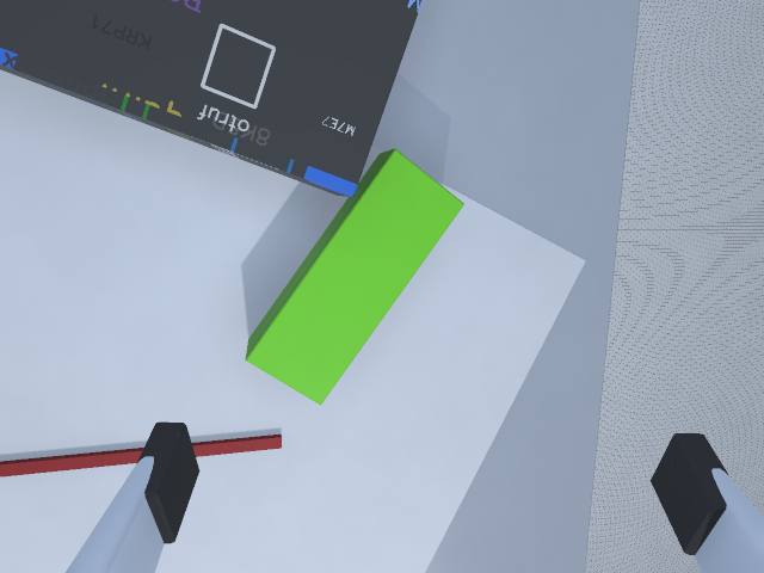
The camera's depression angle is 74 deg.
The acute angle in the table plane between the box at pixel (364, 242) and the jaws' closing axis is 55 deg.
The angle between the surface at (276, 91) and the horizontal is 0 deg.
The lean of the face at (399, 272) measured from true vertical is 90 deg.
